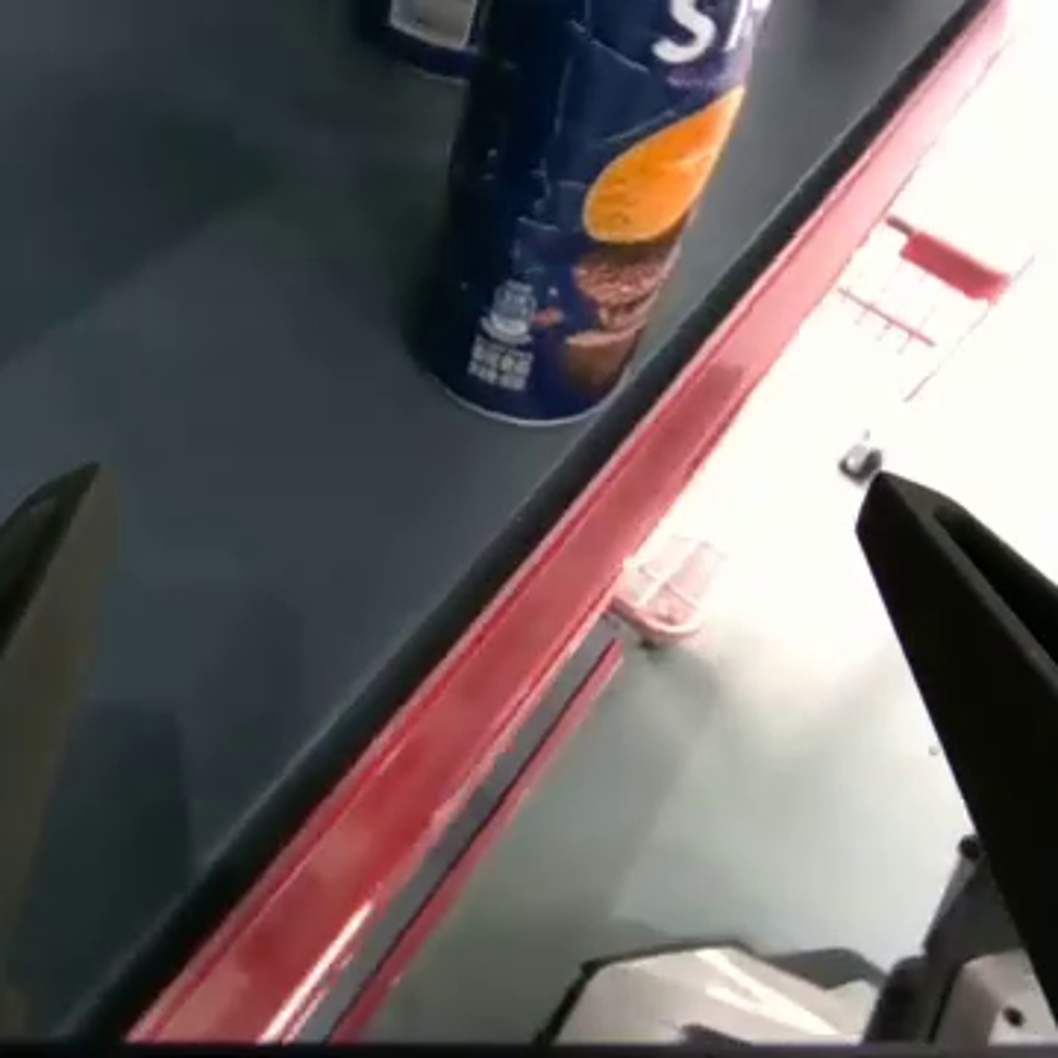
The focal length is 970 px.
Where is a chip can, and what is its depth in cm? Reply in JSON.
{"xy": [609, 77], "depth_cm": 19.0}
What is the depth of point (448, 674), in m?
0.232
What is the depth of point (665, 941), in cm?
108.4
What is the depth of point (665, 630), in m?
1.174
